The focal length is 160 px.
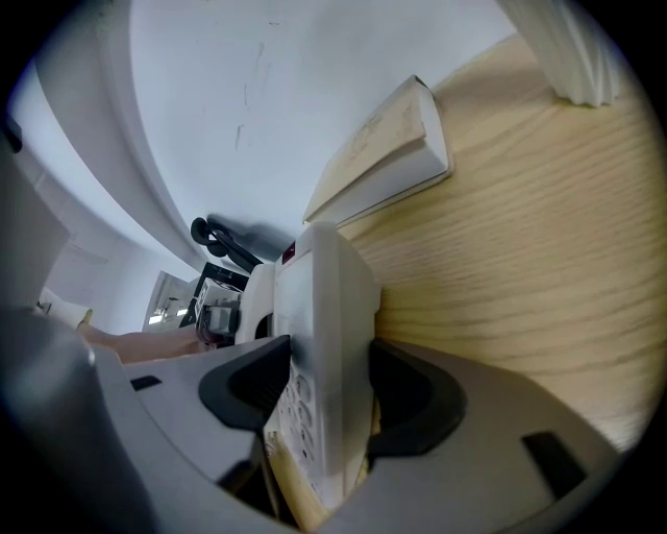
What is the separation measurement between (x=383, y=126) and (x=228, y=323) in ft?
0.888

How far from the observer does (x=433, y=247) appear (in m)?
0.098

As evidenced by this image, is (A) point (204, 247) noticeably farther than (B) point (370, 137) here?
Yes

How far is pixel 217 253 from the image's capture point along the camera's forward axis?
0.773 m

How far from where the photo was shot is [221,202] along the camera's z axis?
51.9 centimetres

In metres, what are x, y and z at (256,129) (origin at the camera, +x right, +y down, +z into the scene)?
(-0.153, -0.276, 0.247)

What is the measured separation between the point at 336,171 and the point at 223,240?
544 mm

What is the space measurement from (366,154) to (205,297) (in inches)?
10.86

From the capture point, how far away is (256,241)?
80.3cm

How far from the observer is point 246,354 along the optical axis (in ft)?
0.209

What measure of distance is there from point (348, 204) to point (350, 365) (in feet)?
0.515

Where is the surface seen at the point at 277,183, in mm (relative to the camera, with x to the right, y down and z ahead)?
(-146, -221, 389)

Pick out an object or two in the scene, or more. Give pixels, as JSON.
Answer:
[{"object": "keypad", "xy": [294, 404]}]

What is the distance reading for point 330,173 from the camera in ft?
0.722

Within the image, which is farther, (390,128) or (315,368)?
(390,128)

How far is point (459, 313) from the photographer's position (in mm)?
72

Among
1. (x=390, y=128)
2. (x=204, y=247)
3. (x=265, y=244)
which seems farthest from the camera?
(x=204, y=247)

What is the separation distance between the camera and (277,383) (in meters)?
0.078
